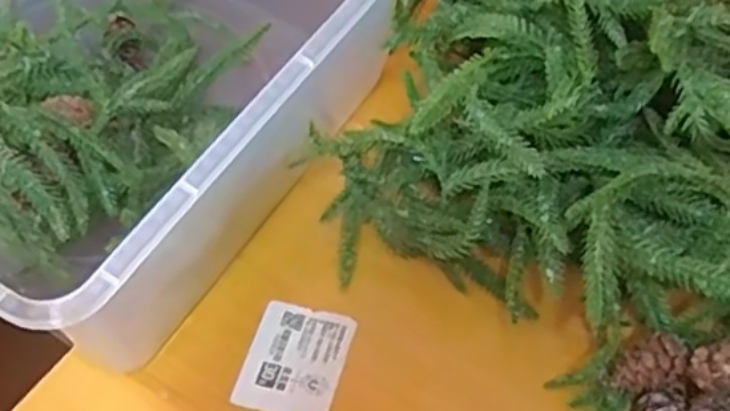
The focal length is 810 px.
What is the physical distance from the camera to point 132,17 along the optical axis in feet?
1.70

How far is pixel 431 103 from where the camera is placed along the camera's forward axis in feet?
1.22

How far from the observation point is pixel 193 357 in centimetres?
41.6

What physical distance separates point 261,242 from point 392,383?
112 mm

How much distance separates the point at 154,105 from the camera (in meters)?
0.44

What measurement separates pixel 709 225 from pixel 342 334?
0.604 ft

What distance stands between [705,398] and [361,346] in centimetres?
16.4

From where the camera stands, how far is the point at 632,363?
1.173 feet

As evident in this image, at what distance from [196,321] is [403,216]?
0.12m

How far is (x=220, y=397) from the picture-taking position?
15.82 inches

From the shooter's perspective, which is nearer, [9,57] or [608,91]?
[608,91]

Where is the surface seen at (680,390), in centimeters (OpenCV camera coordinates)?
(14.5, 8.5, 36.7)

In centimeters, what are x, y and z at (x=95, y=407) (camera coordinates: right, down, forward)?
(-13.0, 9.8, 39.8)

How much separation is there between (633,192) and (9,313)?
26.1 cm

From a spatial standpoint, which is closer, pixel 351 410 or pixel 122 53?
pixel 351 410

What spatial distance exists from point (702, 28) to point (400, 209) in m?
0.17

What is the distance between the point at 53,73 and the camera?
45.1cm

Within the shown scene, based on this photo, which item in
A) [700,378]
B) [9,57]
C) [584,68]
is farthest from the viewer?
[9,57]

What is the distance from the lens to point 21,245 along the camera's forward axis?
0.39 metres

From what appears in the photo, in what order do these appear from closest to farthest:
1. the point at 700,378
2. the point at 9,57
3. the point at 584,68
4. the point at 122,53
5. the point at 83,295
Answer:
the point at 83,295
the point at 700,378
the point at 584,68
the point at 9,57
the point at 122,53

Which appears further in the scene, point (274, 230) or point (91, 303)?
point (274, 230)

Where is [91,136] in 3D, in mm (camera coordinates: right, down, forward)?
(-135, -34, 410)

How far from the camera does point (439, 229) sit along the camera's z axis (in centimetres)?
39.8
